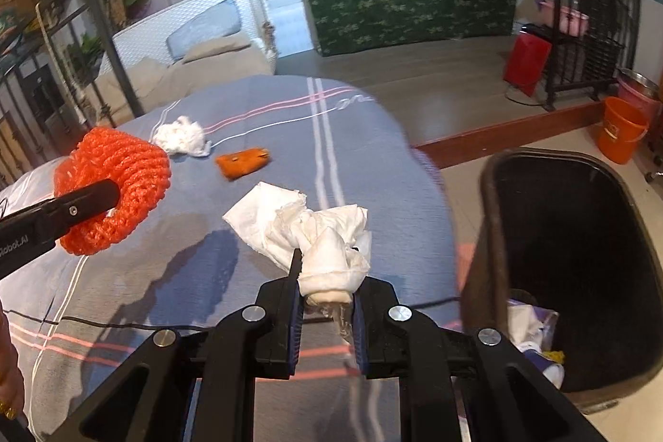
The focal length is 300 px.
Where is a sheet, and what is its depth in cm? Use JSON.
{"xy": [350, 144], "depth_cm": 30.2}
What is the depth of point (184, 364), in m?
0.061
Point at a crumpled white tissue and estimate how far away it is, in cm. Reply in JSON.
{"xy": [181, 137], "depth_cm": 37.0}
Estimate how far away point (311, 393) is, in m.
0.130
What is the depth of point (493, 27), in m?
2.009
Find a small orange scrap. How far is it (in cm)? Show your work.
Location: (243, 163)
Edge pixels: (220, 170), (269, 152)
Apparent size = sqrt((269 - 220)**2 + (170 - 152)**2) = 52 px
True size ~ 5.9 cm
Distance = focal length * true size / apparent size = 300 * 5.9 / 52 = 34.0 cm
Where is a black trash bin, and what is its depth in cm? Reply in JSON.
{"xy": [489, 239], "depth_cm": 22.9}
